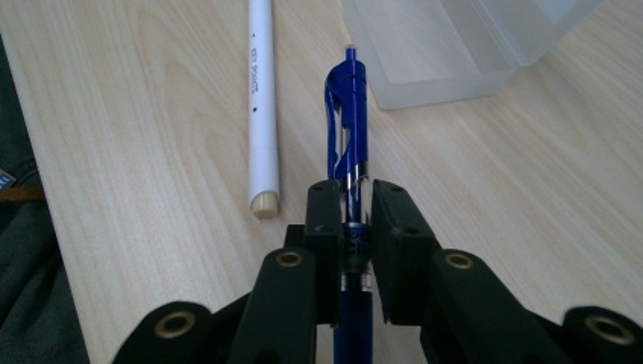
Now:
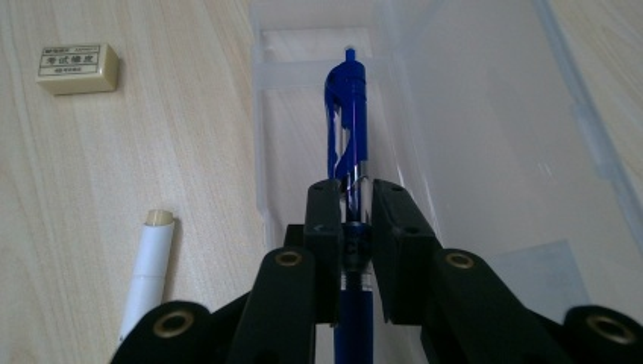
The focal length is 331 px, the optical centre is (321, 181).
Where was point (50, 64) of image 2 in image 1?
out of view
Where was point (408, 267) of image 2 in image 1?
on the gripper
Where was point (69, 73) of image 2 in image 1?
out of view
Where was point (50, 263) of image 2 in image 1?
[178, 17]
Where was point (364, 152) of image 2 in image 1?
on the gripper
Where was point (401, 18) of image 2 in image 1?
out of view
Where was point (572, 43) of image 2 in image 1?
out of view
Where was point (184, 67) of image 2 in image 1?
out of view
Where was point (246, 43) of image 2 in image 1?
out of view
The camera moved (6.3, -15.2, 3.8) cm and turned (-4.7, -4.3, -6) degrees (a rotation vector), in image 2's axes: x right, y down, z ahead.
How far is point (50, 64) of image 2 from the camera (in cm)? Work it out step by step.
In image 1: out of view, so can't triangulate
Depth by eye ≈ 16.3 cm
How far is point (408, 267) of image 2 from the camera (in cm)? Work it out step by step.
In image 1: it moves with the camera, so can't triangulate
Depth by eye ≈ 7.1 cm
